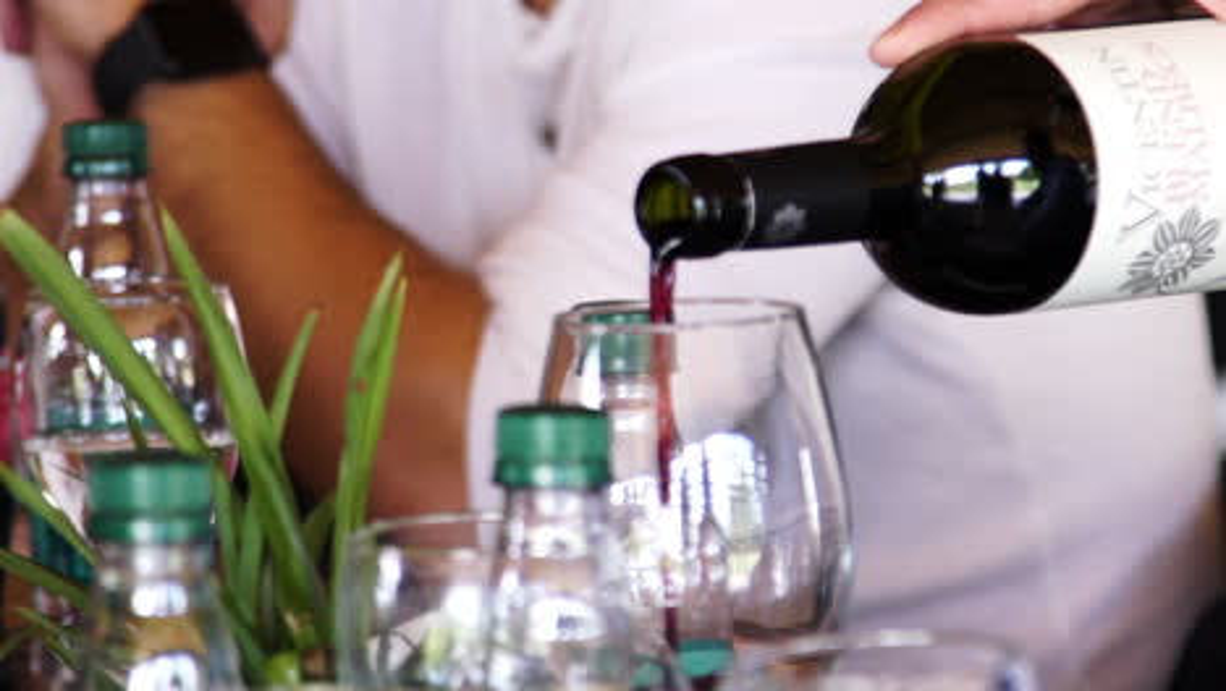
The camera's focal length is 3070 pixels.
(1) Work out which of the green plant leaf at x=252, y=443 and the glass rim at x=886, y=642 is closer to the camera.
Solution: The glass rim
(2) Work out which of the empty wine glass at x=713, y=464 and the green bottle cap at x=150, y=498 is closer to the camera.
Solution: The green bottle cap
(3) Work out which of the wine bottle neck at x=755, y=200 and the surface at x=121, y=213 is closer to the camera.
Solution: The wine bottle neck at x=755, y=200
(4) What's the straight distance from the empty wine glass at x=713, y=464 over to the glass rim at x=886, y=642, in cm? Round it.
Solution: 16cm
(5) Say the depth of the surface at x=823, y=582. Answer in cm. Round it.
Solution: 87cm
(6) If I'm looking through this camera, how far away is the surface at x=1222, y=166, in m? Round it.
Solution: 0.98m
